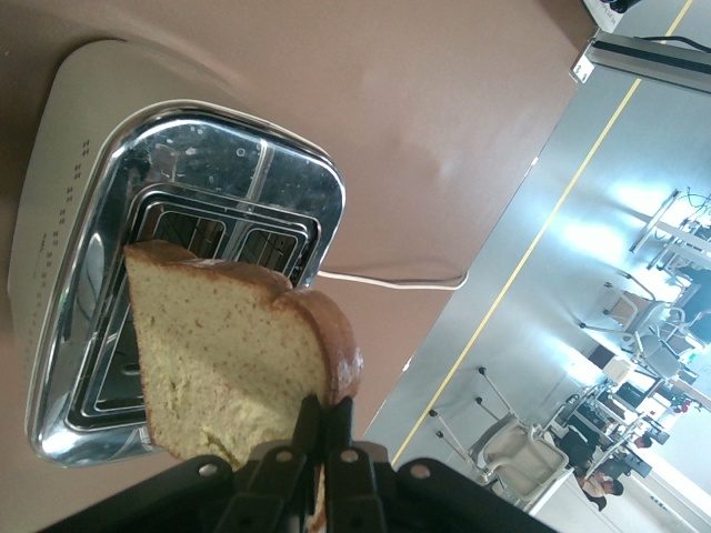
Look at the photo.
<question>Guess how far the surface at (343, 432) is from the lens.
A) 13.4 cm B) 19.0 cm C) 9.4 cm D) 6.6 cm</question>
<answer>A) 13.4 cm</answer>
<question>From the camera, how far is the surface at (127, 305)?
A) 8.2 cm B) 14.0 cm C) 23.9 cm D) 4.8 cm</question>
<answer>C) 23.9 cm</answer>
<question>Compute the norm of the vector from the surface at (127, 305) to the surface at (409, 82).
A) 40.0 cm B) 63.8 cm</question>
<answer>A) 40.0 cm</answer>
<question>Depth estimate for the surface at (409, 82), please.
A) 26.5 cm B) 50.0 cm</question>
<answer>B) 50.0 cm</answer>
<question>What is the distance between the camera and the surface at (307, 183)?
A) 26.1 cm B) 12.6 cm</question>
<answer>A) 26.1 cm</answer>
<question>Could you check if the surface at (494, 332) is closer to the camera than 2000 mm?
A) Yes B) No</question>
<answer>B) No</answer>
